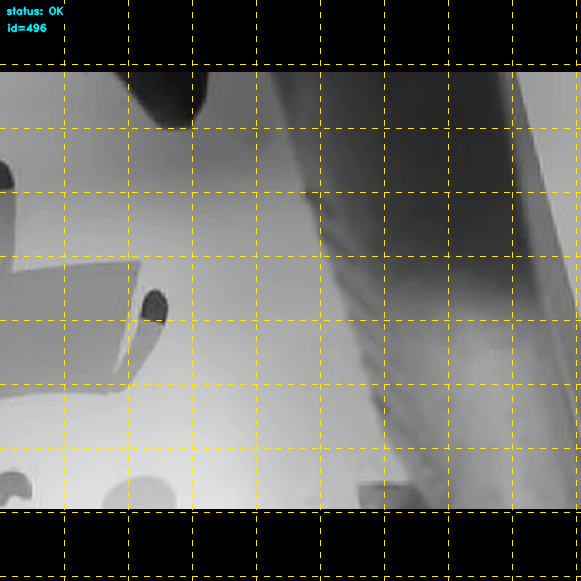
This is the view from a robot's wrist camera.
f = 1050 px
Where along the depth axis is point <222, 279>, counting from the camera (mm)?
About 205 mm
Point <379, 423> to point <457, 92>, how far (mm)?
About 129 mm
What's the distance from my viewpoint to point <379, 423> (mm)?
About 206 mm
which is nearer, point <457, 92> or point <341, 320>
Point <457, 92>
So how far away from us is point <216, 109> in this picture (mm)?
About 208 mm
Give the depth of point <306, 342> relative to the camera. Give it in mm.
About 206 mm
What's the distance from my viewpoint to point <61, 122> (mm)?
About 203 mm
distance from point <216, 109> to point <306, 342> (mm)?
About 49 mm
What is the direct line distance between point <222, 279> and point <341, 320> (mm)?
About 25 mm
